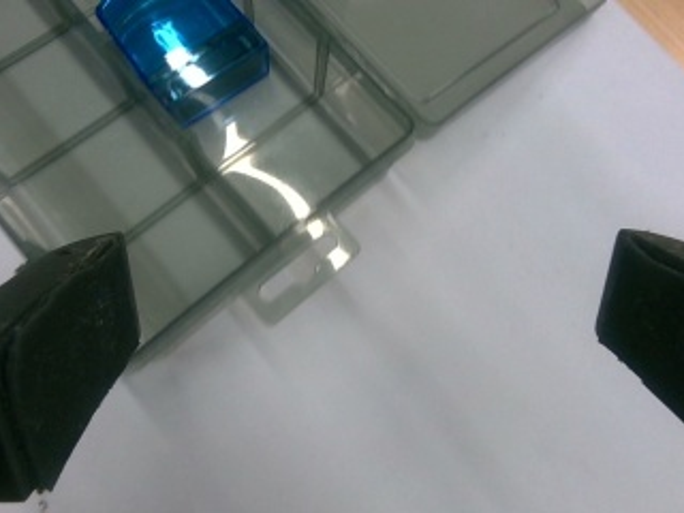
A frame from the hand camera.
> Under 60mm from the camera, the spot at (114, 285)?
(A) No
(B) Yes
(A) No
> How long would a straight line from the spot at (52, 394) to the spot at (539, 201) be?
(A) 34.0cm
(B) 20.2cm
(B) 20.2cm
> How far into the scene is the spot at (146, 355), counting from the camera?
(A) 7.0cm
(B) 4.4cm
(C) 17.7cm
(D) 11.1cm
(C) 17.7cm
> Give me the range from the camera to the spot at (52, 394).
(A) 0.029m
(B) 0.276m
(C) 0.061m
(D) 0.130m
(C) 0.061m
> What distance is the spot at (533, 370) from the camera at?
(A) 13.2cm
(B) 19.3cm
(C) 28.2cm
(B) 19.3cm
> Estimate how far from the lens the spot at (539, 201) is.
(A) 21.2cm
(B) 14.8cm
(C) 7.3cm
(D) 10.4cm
(A) 21.2cm
